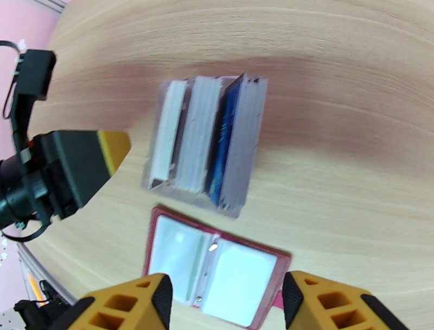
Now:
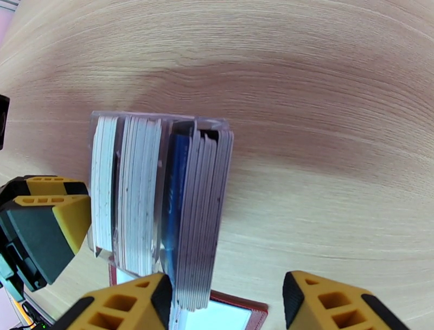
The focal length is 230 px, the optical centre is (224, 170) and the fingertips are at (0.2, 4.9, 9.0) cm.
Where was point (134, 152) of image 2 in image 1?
[201, 96]
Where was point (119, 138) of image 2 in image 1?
[188, 91]
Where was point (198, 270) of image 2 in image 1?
[240, 172]
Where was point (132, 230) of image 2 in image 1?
[192, 149]
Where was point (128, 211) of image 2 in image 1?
[192, 135]
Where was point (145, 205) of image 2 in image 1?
[205, 131]
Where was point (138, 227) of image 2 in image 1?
[197, 147]
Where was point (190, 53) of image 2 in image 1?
[234, 51]
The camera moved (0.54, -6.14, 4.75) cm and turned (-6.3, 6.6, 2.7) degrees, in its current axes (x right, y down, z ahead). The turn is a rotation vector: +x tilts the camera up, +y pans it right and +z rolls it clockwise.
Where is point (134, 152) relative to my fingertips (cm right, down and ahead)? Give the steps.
Same point in image 1: (201, 96)
Lens distortion: small
Without the rotation = (201, 96) rotated by (6.3, -6.6, -2.7) degrees = (168, 67)
Disparity in y = 67 - 152 = -85 px
Pixels from centre = 67 - 170 = -103 px
Depth = (focal length × move down - pixels from centre × move ahead) / disparity = (230 × (-6.14) - (-103) × 4.75) / (-85) = (-1412.2 - (-489.25)) / (-85) = -922.95 / (-85) = 10.9 cm
Right of the camera ≈ -4.5 cm
Down from the camera ≈ -0.9 cm
Offset = (right, down, depth) - fingertips = (-4.5, -0.9, 10.9) - (0.2, 4.9, 9.0) = (-4.7, -5.8, 1.9) cm
Between the fingers? no
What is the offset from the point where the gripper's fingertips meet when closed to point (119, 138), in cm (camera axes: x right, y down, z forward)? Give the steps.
Same point in image 1: (188, 91)
Lens distortion: small
Without the rotation = (188, 91) rotated by (6.3, -6.6, -2.7) degrees = (153, 61)
Disparity in y = 61 - 138 = -77 px
Pixels from centre = 61 - 170 = -109 px
Depth = (focal length × move down - pixels from centre × move ahead) / disparity = (230 × (-6.14) - (-109) × 4.75) / (-77) = (-1412.2 - (-517.75)) / (-77) = -894.45 / (-77) = 11.6 cm
Right of the camera ≈ -5.8 cm
Down from the camera ≈ -1.8 cm
Offset = (right, down, depth) - fingertips = (-5.8, -1.8, 11.6) - (0.2, 4.9, 9.0) = (-6.0, -6.7, 2.6) cm
Between the fingers? no
